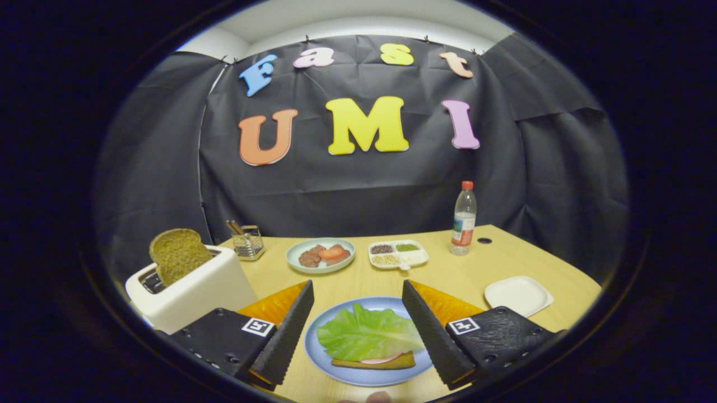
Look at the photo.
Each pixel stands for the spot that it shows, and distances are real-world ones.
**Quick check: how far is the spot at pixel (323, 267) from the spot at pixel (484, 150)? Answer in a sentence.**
Measured in 3D, the distance from the spot at pixel (323, 267) to the spot at pixel (484, 150) is 36.2 inches.

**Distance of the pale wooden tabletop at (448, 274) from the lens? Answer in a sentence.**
The range from the camera to the pale wooden tabletop at (448, 274) is 14.5 inches.

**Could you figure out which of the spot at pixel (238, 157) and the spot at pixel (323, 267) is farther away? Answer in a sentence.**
Of the spot at pixel (238, 157) and the spot at pixel (323, 267), the more remote from the camera is the spot at pixel (238, 157).

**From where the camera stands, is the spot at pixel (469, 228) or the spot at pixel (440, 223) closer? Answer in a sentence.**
Checking the spot at pixel (469, 228) against the spot at pixel (440, 223), the one with less depth is the spot at pixel (469, 228).

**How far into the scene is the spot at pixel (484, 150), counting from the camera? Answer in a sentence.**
In camera coordinates, the spot at pixel (484, 150) has a depth of 28.4 inches.

